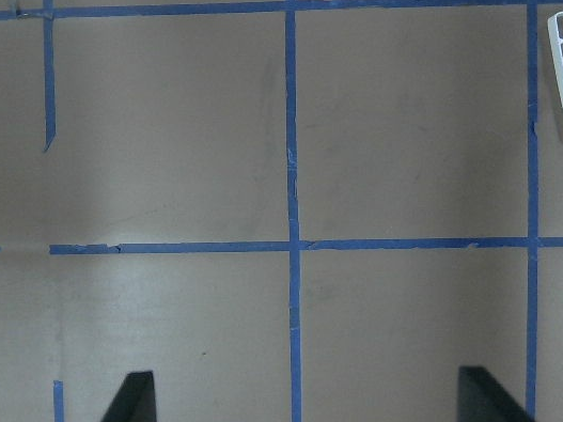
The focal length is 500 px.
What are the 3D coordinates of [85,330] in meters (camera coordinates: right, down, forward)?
(-0.202, 0.124, 0.510)

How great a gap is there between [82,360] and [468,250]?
41.0 cm

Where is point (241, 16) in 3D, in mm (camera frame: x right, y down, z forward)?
(-39, -193, 489)

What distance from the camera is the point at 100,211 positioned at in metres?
0.50

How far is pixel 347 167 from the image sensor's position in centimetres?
49.9

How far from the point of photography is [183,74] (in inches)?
19.39

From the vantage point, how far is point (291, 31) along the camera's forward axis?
0.49 metres

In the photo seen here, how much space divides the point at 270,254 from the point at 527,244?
0.26 m

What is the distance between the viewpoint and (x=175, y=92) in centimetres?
49.4

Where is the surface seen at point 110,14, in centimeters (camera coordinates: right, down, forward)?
(-17.1, -19.7, 48.8)

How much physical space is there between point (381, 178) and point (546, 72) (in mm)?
192

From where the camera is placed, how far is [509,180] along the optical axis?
50.1cm

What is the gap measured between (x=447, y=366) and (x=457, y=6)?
36.0 centimetres

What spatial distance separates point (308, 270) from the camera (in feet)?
1.66

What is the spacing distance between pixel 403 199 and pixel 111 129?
0.990ft

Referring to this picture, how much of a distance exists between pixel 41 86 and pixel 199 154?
17.4 centimetres

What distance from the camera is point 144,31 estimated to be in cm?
48.9

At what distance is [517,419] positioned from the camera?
117mm
